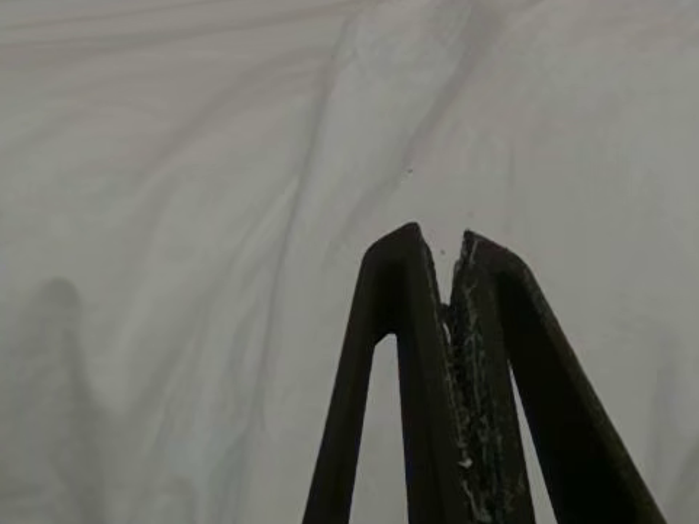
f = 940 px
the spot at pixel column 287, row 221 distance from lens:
38 centimetres
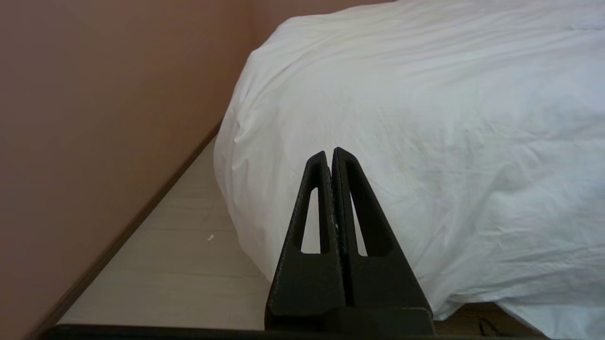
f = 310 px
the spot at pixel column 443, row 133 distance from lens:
46 centimetres
